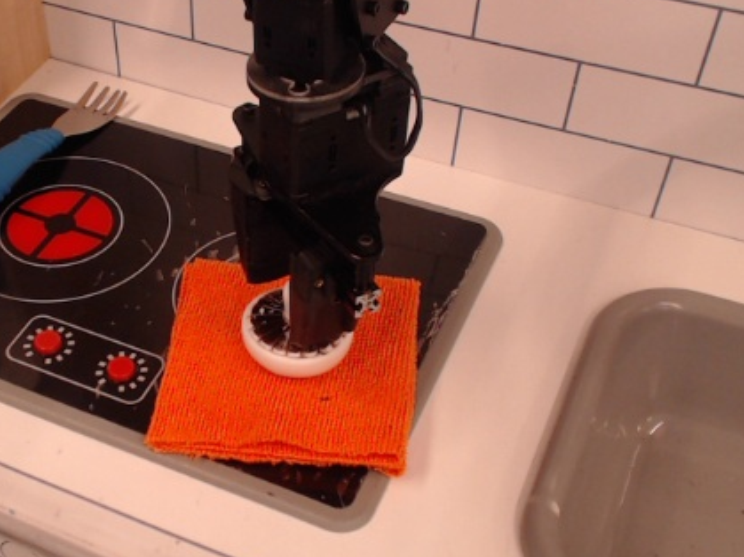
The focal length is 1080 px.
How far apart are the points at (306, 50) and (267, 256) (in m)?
0.115
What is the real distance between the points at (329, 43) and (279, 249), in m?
0.118
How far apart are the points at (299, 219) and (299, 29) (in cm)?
8.2
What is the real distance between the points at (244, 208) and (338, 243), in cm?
6.6
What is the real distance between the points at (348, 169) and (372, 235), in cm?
3.0
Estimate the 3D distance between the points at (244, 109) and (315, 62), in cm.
8.2
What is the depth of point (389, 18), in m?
0.358
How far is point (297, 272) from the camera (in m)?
0.387
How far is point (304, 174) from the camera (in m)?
0.374
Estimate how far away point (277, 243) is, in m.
0.440
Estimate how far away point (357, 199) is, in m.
0.380
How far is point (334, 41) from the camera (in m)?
0.341
